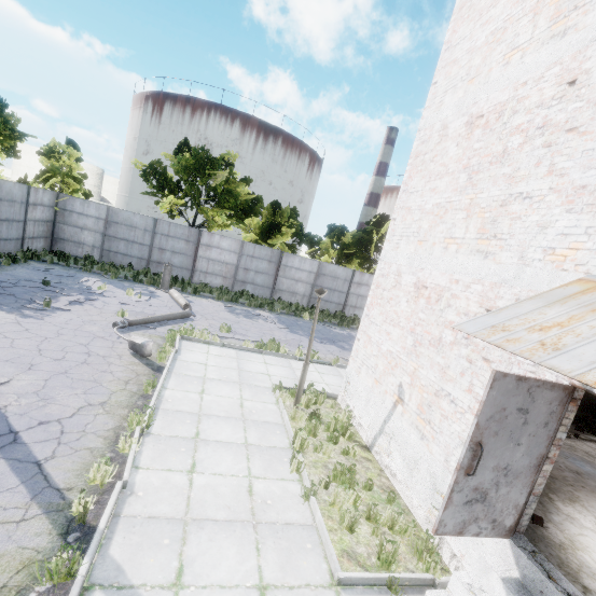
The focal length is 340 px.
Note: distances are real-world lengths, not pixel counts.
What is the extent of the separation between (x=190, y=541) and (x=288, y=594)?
1438mm

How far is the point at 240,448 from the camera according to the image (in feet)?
22.3

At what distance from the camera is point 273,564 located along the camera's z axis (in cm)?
447

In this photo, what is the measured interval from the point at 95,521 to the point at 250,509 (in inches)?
84.6

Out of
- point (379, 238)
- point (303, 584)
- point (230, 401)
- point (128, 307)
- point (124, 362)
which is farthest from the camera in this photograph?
point (379, 238)

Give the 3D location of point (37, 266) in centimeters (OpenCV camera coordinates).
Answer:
(-1303, -152, 1743)

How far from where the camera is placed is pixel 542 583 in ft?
12.7

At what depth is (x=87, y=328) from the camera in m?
11.1

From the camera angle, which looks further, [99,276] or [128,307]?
[99,276]

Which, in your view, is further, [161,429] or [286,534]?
[161,429]

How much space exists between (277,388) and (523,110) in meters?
8.19

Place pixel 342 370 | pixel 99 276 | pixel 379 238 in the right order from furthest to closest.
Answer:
pixel 379 238
pixel 99 276
pixel 342 370

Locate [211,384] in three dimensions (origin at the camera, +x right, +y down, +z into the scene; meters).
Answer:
(-2.36, 2.38, 9.36)

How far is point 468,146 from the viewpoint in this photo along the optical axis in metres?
7.14

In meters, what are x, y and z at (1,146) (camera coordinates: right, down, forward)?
(-16.95, -8.64, 20.28)

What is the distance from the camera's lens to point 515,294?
17.0 ft

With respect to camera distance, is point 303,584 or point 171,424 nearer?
point 303,584

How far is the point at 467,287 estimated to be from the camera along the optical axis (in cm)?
620

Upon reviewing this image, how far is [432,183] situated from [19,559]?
9.42m

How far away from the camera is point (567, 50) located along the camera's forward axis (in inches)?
211

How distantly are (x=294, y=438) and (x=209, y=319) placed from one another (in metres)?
9.92

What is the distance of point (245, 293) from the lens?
80.8 ft

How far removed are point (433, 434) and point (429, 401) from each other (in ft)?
1.99
